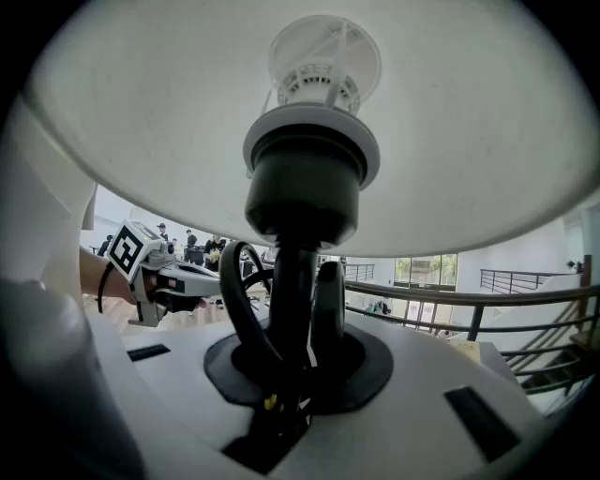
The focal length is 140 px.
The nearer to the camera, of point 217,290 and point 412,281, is point 217,290.
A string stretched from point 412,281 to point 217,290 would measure 8.32 m.
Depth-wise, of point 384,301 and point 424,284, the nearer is point 424,284.
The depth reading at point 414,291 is 0.82 m.
